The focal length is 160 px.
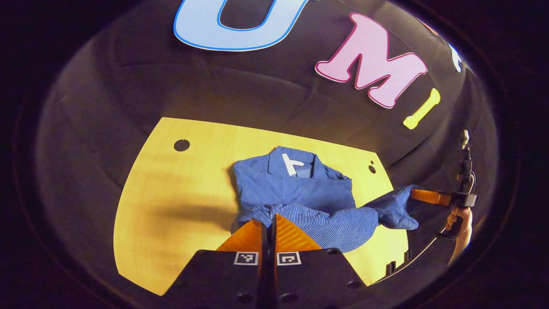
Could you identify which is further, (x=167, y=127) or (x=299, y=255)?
(x=167, y=127)

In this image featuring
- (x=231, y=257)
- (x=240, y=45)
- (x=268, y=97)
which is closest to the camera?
(x=231, y=257)

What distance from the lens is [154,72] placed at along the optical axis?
0.262m

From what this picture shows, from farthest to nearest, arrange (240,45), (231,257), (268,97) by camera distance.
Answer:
(268,97) → (240,45) → (231,257)

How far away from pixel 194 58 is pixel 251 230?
41.3cm

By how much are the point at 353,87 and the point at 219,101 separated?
408 millimetres

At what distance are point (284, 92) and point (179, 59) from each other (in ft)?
1.025

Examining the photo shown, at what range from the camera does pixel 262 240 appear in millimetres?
96

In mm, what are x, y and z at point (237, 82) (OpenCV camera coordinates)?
(-97, -221, 367)

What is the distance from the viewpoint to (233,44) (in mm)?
261

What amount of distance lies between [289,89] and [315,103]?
105 mm

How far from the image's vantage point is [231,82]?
364mm

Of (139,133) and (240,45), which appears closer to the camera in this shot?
(240,45)

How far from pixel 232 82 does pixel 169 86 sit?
0.189 metres

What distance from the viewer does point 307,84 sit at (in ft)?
1.282

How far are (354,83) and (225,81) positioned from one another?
0.367 metres

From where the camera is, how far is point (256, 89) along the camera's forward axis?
1.320 feet

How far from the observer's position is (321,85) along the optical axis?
0.392m

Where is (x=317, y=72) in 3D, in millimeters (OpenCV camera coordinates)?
(118, -249, 350)

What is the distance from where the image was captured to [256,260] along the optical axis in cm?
6.6

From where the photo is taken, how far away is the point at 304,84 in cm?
39.1

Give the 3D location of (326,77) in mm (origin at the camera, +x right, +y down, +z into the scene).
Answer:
(144, -242, 363)

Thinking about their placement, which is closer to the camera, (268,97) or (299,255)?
(299,255)
